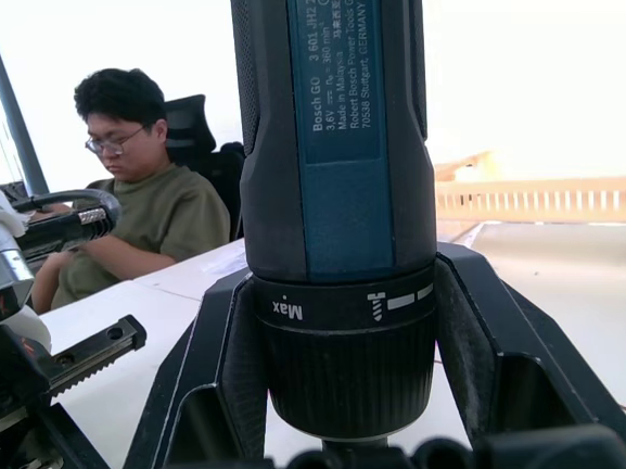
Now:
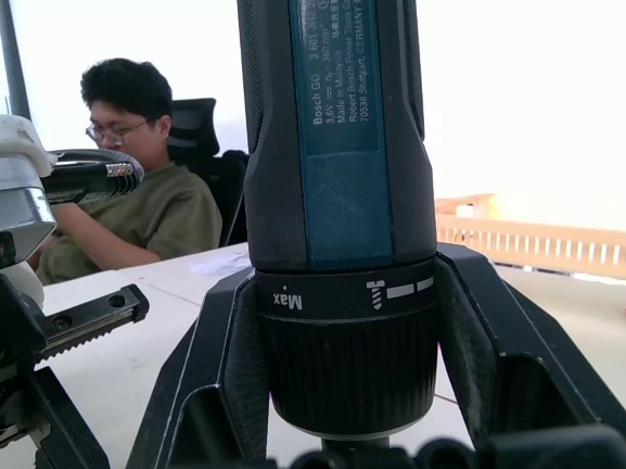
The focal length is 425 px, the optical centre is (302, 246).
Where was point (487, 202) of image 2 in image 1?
[486, 159]
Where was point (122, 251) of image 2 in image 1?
[136, 258]
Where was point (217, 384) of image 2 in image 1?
on the gripper
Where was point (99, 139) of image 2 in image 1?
[99, 151]
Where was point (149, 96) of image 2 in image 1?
[142, 102]
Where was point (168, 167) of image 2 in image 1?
[170, 170]
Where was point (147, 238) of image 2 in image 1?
[158, 242]
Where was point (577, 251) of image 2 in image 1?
[581, 199]
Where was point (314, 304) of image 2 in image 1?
moved
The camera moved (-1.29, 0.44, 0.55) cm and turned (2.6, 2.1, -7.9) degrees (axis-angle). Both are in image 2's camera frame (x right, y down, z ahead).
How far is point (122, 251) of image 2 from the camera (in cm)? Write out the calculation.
In image 1: (136, 258)
Lens distortion: small
With the camera's turn undone = (136, 258) rotated by (-2.6, -2.1, 7.9) degrees = (116, 253)
Shift in x = 116 - 122 = -6 px, too small to triangulate
Estimated depth: about 85.3 cm
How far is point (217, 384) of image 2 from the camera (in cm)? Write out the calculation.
In image 1: it moves with the camera, so can't triangulate
Estimated depth: about 6.1 cm
